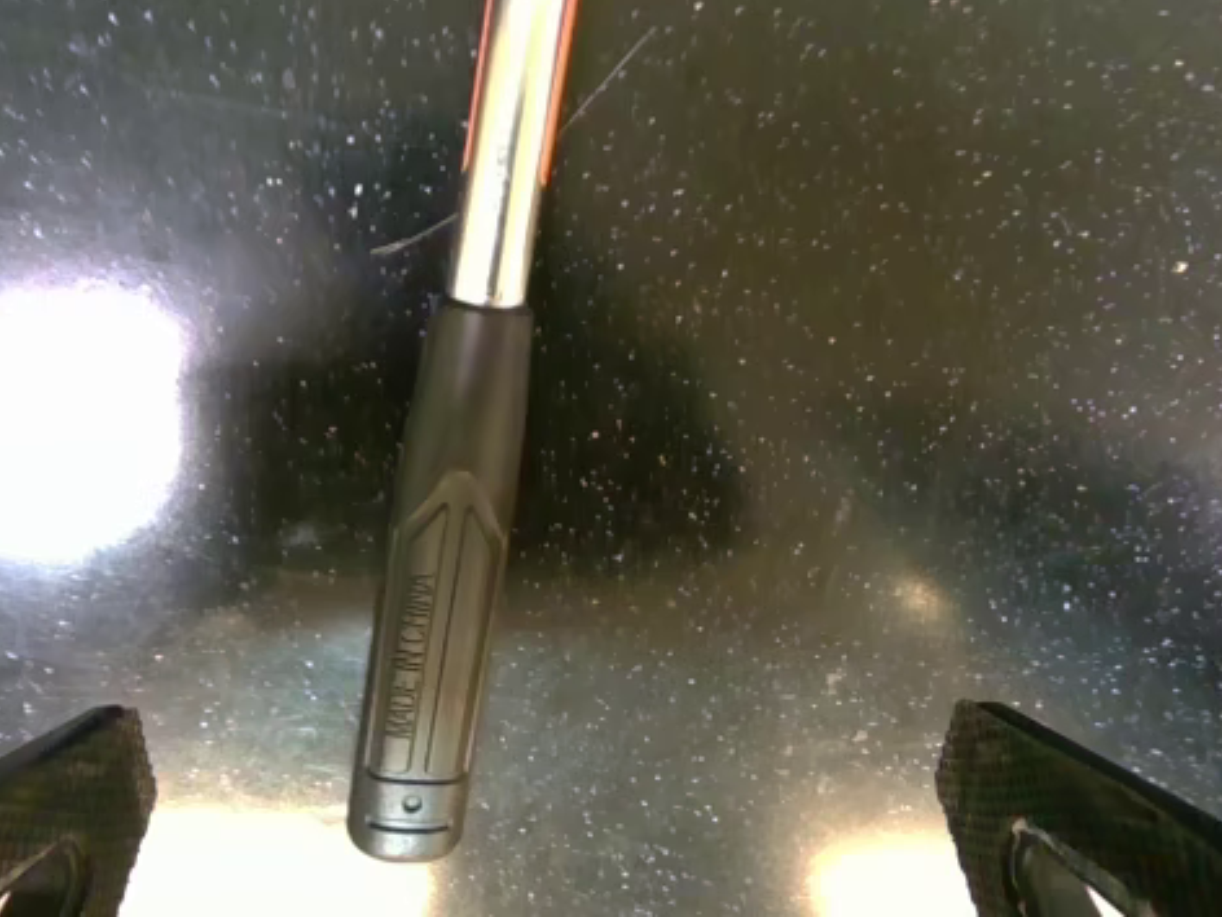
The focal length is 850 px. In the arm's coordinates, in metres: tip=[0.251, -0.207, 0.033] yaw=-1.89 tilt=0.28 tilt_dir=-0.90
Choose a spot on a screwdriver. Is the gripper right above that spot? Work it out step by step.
Screwdriver: at (462, 433)
Spot straight below the gripper: (522, 617)
Gap right in the picture ≈ -0.009 m
Gap up in the picture ≈ 0.032 m
Picture right, in the arm's axes = (cos(yaw), sin(yaw)) = (cos(-1.89), sin(-1.89)) = (-0.314, -0.949)
Picture up, in the arm's axes = (-sin(yaw), cos(yaw)) = (0.949, -0.314)
Move = gap right × picture right + gap up × picture up = -0.009 × (-0.314, -0.949) + 0.032 × (0.949, -0.314) = (0.033, -0.002) m
New position = tip + move = (0.251, -0.207) + (0.033, -0.002) = (0.284, -0.209) m
Distance to move = √(0.033² + (-0.002)²) = 0.033 m
Lined up (within 0.02 m)? 0.033 ≥ 0.02, so no
